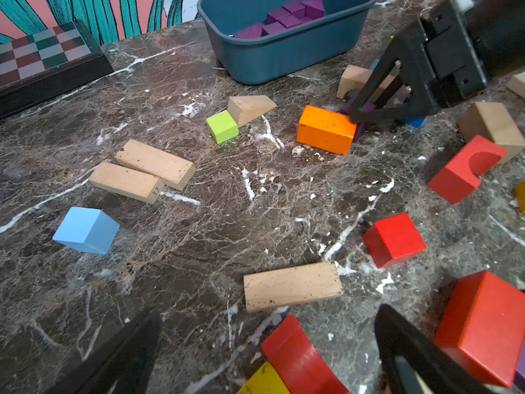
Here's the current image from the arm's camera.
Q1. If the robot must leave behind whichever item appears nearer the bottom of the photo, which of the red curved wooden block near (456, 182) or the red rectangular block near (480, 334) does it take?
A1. The red curved wooden block.

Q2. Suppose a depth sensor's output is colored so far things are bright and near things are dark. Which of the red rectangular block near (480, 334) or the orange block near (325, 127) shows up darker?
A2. The red rectangular block.

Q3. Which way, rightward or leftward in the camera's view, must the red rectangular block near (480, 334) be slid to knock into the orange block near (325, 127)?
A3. Leftward.

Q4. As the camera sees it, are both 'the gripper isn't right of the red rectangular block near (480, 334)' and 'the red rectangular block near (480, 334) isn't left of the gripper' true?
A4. Yes.

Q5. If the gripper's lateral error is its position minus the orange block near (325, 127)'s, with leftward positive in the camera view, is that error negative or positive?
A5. Positive.

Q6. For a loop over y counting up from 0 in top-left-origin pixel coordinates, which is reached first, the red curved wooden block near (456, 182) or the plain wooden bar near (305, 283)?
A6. The red curved wooden block.

